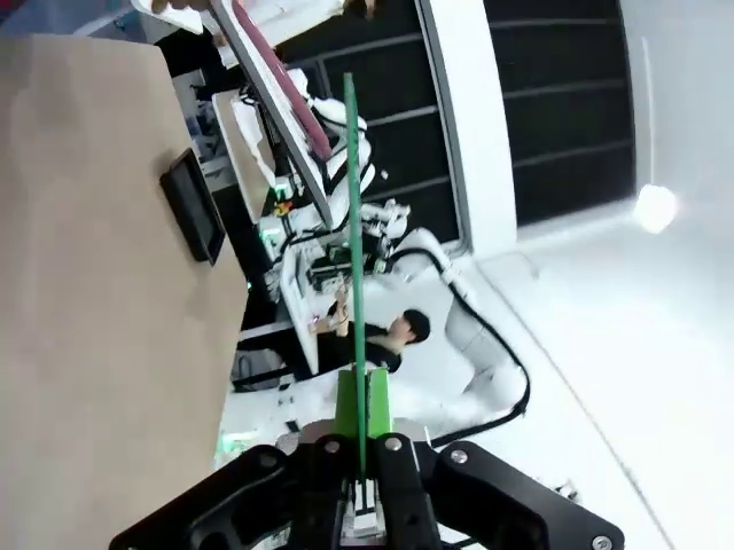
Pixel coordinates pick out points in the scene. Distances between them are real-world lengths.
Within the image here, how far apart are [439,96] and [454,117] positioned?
33.5cm

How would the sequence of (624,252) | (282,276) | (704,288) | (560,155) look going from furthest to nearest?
(560,155) → (624,252) → (704,288) → (282,276)

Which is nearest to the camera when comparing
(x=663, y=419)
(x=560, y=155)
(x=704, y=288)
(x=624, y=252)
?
(x=663, y=419)

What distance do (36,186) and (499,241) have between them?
539.0 cm

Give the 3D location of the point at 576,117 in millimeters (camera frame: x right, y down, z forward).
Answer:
(2743, -2146, 4672)

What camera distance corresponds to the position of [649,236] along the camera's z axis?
4597mm

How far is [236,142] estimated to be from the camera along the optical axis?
1712 mm

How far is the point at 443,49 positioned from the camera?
395.5 centimetres

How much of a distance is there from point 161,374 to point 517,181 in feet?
17.41

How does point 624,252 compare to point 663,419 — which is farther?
point 624,252

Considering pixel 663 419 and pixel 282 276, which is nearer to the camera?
pixel 282 276

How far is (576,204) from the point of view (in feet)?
17.51

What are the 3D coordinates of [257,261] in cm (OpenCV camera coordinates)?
(-50.2, -9.0, 186.9)

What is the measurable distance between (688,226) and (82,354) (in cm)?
610.7

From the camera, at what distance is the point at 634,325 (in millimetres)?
3532

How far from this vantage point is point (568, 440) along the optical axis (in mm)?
2855

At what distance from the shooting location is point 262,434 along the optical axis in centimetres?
87.1

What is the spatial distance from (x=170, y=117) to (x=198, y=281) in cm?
31.7

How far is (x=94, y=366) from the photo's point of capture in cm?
33.0

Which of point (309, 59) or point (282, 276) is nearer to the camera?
point (282, 276)

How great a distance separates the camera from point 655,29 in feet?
11.41

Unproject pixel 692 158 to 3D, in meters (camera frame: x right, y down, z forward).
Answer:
(4.026, -1.518, 3.850)

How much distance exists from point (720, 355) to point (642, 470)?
59.48 inches
